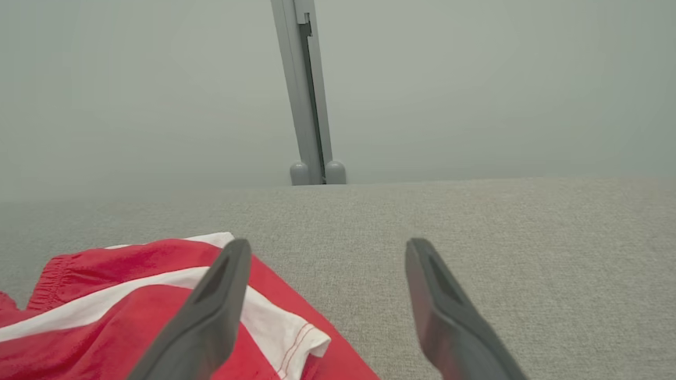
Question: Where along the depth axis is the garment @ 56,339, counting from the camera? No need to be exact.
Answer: Looks like 8 in.

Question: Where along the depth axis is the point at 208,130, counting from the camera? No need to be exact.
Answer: Looks like 30 in.

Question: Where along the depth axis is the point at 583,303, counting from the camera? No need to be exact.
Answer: Looks like 10 in.

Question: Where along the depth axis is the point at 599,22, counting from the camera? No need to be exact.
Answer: Looks like 23 in.

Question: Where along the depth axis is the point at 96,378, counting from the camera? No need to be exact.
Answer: Looks like 7 in.

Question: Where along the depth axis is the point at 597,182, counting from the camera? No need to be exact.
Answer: Looks like 16 in.

